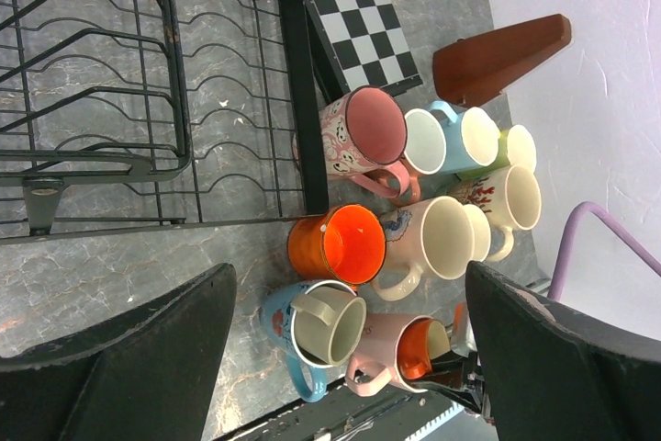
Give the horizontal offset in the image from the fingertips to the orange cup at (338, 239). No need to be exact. Left 16 mm.
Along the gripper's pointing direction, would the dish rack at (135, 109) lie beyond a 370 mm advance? No.
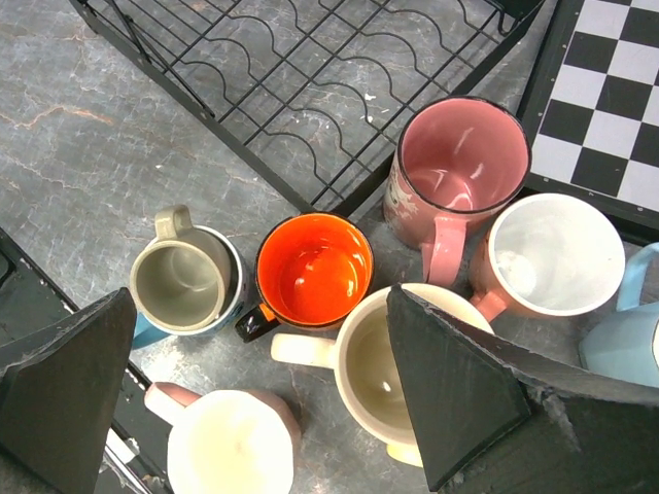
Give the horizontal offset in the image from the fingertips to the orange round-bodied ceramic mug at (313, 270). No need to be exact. Right 46 mm.
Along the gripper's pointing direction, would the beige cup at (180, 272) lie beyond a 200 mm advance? No.
